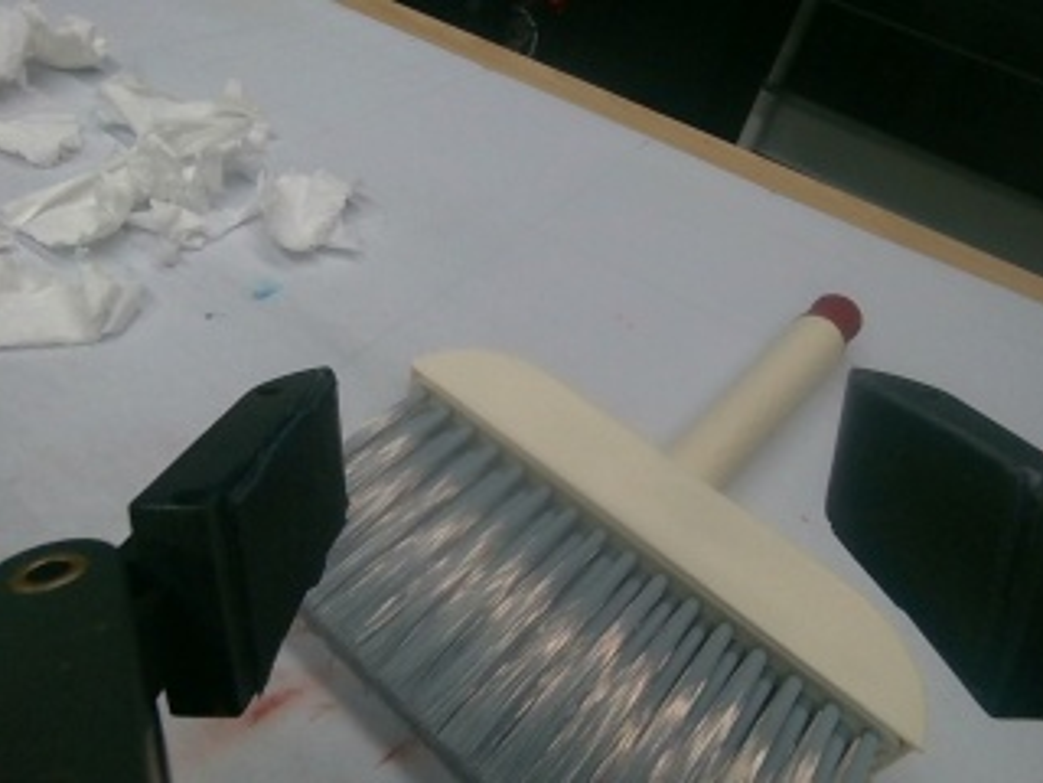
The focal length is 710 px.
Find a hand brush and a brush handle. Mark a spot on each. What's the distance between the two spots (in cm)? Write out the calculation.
Hand brush: at (601, 634), depth ≈ 18.7 cm
Brush handle: at (803, 353), depth ≈ 28.6 cm
Offset in the image plane ≈ 12.1 cm
Depth offset = 28.6 − 18.7 = 9.9 cm
Distance = √(offset in the image plane² + depth offset²) = √(12.1² + 9.9²) = 15.6 cm
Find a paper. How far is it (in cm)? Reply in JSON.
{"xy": [40, 138], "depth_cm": 29.6}
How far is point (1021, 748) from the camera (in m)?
0.189
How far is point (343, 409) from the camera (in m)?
0.224
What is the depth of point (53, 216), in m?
0.258
